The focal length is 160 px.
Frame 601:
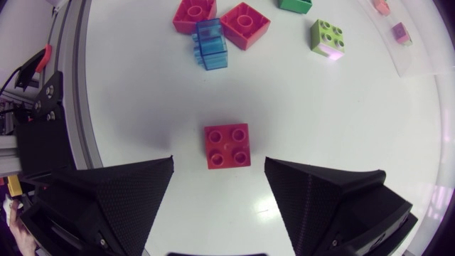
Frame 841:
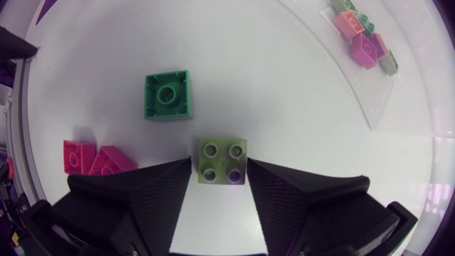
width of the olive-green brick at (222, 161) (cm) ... 3.1
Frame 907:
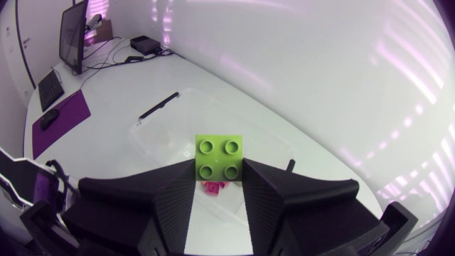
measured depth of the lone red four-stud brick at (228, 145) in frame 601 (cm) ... 11.5
